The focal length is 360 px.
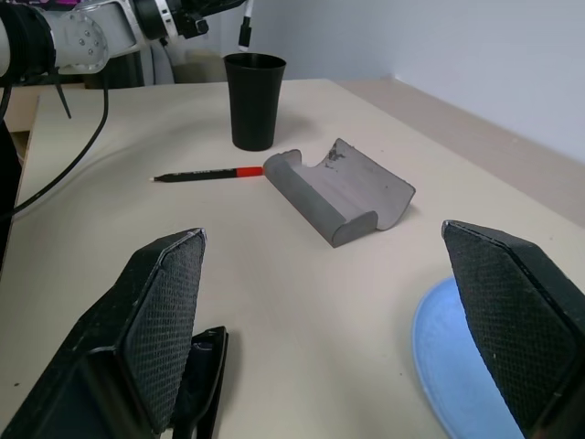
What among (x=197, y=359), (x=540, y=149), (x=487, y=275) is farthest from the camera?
(x=540, y=149)

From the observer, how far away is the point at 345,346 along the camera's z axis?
0.267 meters

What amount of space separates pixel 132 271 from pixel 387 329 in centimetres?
24.9

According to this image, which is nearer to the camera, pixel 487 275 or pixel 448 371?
pixel 487 275

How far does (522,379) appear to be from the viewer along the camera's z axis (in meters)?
0.067

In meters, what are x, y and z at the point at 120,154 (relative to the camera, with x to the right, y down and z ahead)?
(-0.221, -0.083, 0.470)

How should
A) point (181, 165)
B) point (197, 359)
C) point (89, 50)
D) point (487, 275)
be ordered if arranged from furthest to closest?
point (181, 165), point (89, 50), point (197, 359), point (487, 275)

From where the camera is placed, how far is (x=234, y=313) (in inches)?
11.15

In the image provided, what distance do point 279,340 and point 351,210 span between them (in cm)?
19.2

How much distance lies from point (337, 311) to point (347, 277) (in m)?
0.042

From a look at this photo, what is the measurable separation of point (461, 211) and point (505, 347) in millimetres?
400

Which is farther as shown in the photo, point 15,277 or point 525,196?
point 525,196

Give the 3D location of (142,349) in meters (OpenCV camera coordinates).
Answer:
(-0.025, 0.023, 0.062)

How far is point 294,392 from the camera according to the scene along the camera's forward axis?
0.235 m

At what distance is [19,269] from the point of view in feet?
0.990

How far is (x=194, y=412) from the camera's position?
7.86 inches

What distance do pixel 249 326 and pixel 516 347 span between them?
22.6cm

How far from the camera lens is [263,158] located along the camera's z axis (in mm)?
506

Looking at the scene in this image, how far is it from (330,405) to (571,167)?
0.599 meters

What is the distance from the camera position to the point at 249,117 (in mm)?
490

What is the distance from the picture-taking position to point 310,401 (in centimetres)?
23.1

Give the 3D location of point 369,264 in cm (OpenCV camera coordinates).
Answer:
(7.6, 4.4, 34.4)
